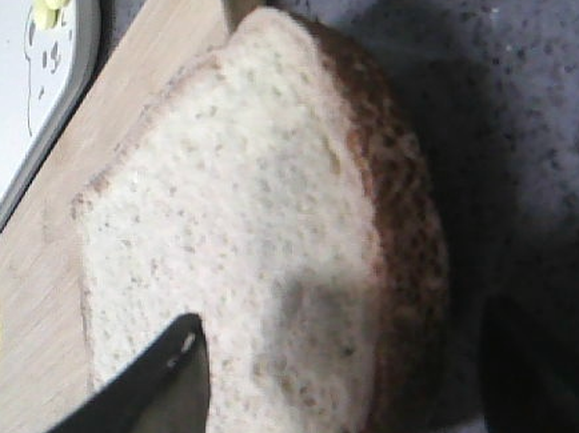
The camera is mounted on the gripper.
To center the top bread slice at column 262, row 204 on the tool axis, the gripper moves 1.9cm left and 1.7cm up.
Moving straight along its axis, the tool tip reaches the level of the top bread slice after 2.8cm.
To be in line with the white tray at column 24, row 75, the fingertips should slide 19.9cm left.
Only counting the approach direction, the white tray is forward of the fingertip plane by 30.9cm.
